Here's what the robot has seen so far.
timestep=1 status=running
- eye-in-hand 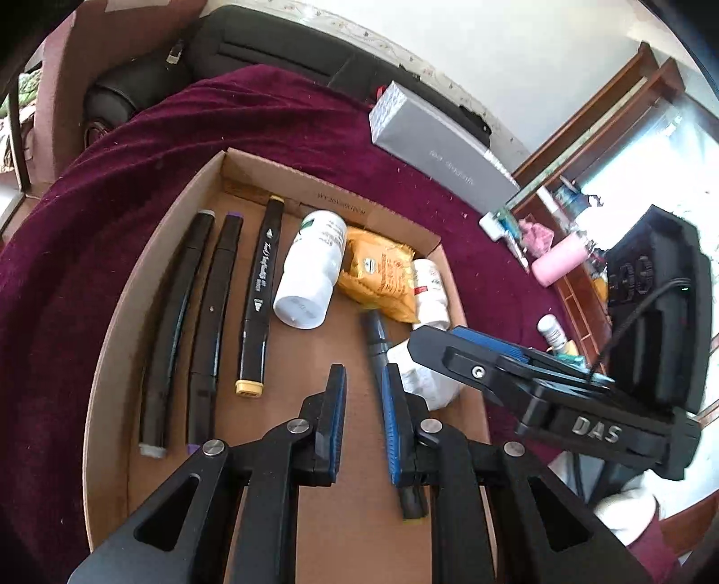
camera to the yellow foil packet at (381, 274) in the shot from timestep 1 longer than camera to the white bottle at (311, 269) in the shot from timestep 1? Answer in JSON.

{"result": true}

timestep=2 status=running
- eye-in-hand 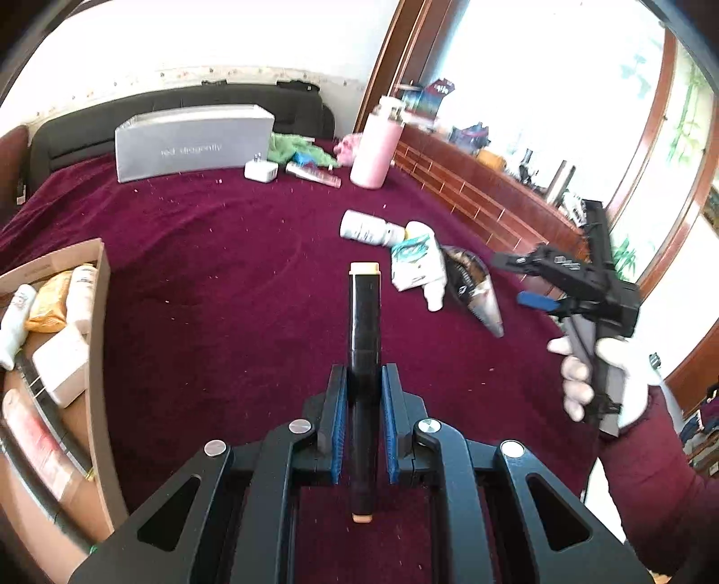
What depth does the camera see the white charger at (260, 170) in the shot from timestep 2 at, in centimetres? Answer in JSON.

{"result_cm": 39.0}

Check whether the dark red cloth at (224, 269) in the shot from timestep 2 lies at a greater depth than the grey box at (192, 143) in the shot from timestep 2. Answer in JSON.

{"result": false}

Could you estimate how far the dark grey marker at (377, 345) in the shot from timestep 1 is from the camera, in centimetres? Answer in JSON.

{"result_cm": 17.3}

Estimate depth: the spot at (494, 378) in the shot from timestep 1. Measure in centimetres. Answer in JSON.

{"result_cm": 9.6}

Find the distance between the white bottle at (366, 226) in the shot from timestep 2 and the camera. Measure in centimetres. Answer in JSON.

{"result_cm": 32.8}

